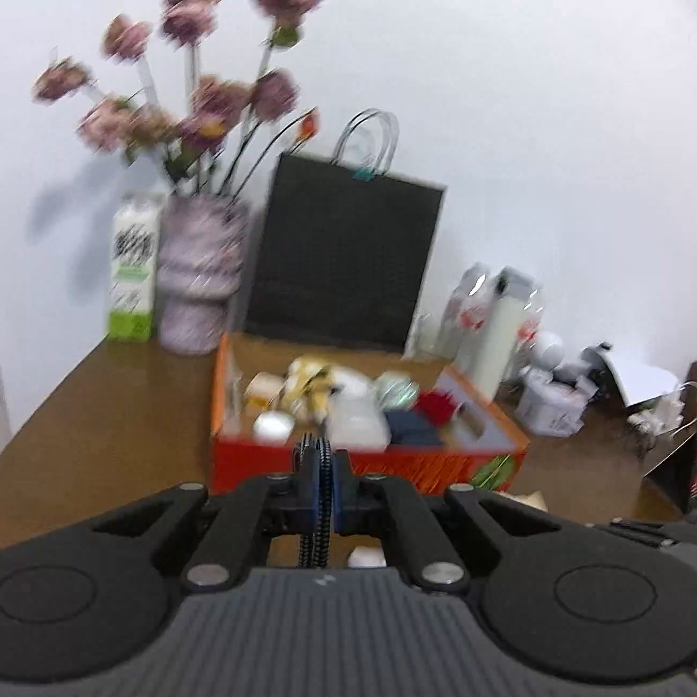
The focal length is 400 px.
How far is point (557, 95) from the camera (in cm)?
55.8
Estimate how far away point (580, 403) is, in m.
0.58
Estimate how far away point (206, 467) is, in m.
0.36
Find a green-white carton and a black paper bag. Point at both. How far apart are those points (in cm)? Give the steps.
Green-white carton: at (132, 267), depth ≈ 53.9 cm
Black paper bag: at (346, 257), depth ≈ 56.2 cm
Gap in the image plane ≈ 31.8 cm
Depth gap = 56.2 − 53.9 = 2.3 cm
Total distance = √(gap in the image plane² + depth gap²) = √(31.8² + 2.3²) = 31.9 cm
